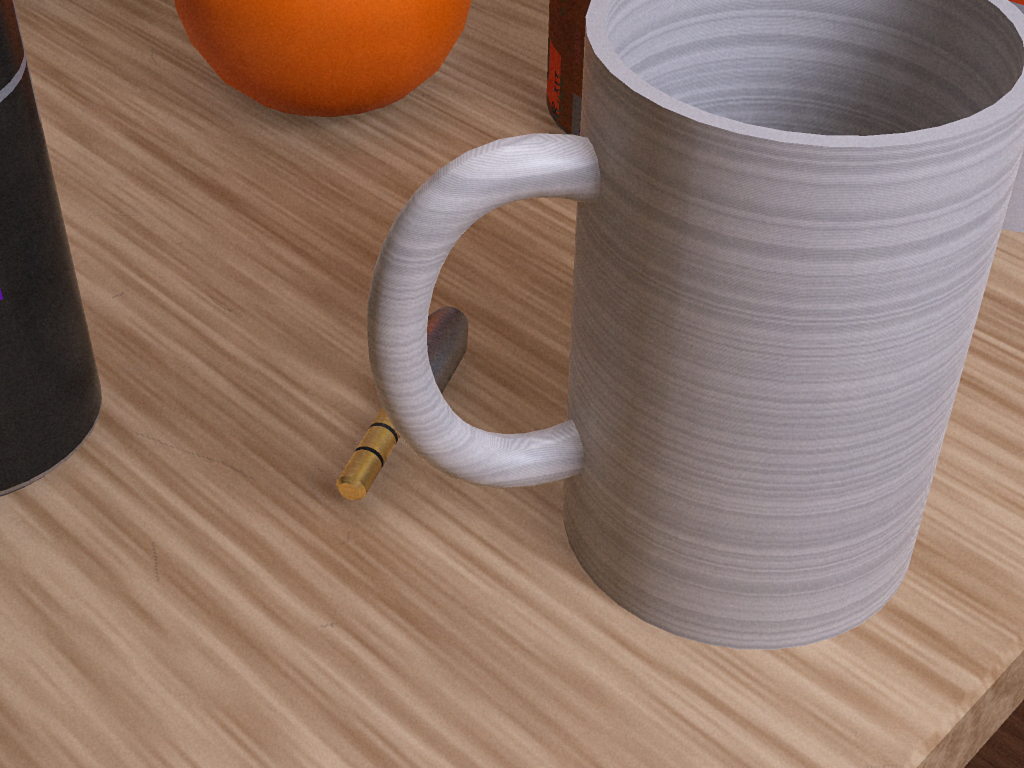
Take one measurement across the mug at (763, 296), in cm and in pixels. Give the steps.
True size ≈ 9.4 cm
Edge pixels: (409, 199), (967, 352)
Apparent size = √((967 − 409)² + (352 − 199)²) = 579 px
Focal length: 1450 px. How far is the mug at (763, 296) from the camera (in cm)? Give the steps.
Distance = focal length × true size ÷ apparent size = 1450 × 9.4 ÷ 579 = 23.5 cm
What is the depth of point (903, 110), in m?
0.255
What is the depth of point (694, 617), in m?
0.261
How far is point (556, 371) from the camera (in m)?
0.323
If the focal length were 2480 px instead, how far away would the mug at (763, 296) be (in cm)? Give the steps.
Distance = focal length × true size ÷ apparent size = 2480 × 9.4 ÷ 579 = 40.3 cm
